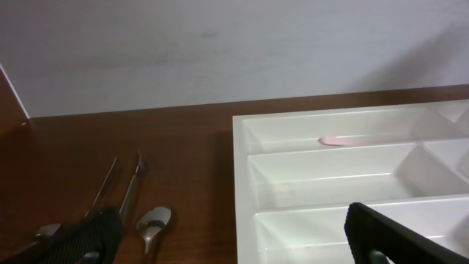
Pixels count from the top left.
Question: What is the distance that the fingertips are from the spoon @ [154, 221], in millimetres? Roughly is fine. Return JSON.
Answer: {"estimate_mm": 246}

